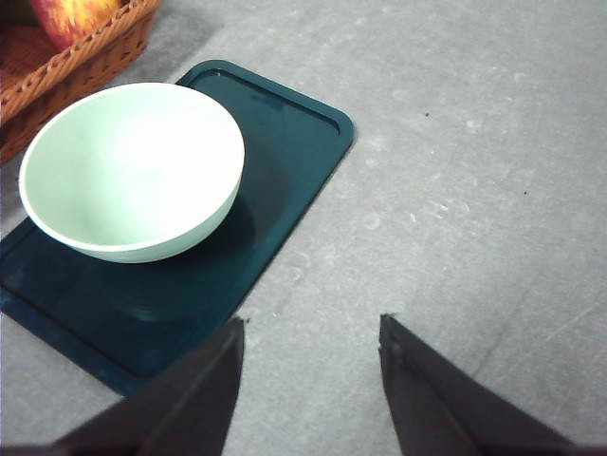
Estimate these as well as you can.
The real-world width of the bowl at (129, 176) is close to 13.2 cm.
